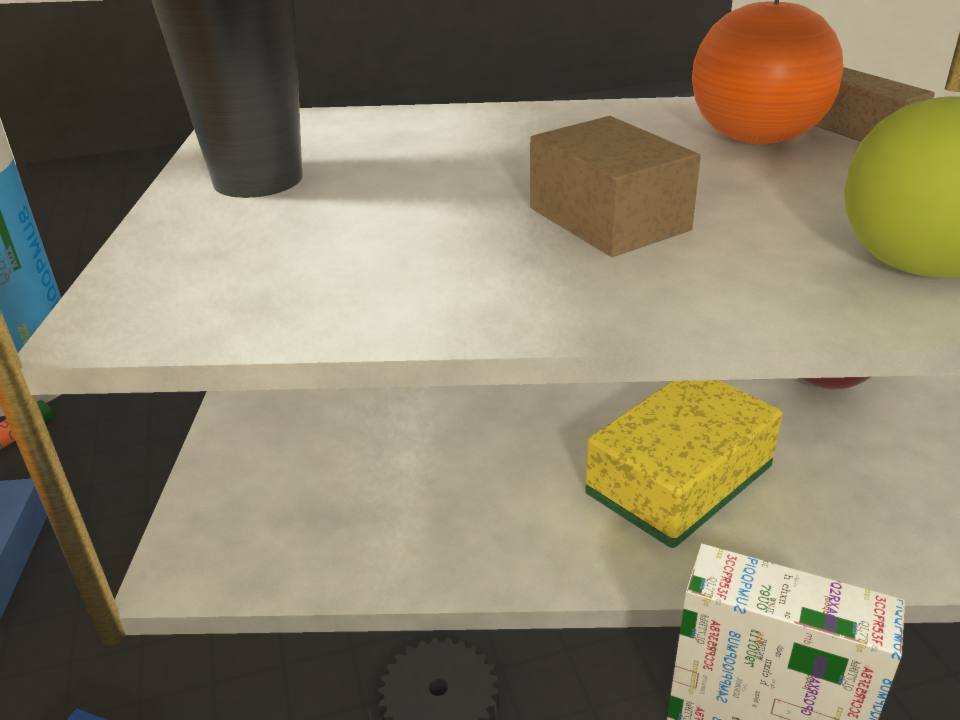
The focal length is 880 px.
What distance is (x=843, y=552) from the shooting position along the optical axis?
448 millimetres

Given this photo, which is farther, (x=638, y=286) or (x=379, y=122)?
(x=379, y=122)

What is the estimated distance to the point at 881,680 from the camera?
321mm

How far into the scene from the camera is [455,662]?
402 millimetres

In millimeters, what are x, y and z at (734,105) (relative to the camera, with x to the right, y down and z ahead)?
(139, -139, 482)

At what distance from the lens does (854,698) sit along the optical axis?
13.06 inches

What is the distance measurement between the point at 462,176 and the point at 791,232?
0.178 meters

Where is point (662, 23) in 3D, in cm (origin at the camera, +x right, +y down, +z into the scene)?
(22.5, -41.5, 109.0)

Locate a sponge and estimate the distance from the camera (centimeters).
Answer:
(681, 456), 45.2 centimeters

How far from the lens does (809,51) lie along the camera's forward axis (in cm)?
46.5

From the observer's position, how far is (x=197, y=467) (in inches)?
20.42

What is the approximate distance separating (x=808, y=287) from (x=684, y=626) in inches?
5.97

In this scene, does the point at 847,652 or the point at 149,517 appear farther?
the point at 149,517

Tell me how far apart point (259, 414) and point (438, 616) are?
20.0 cm

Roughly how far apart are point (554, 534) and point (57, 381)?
0.251 meters

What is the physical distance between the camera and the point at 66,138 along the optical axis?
968mm

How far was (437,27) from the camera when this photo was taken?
1.016 m

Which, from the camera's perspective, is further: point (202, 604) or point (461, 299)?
point (202, 604)
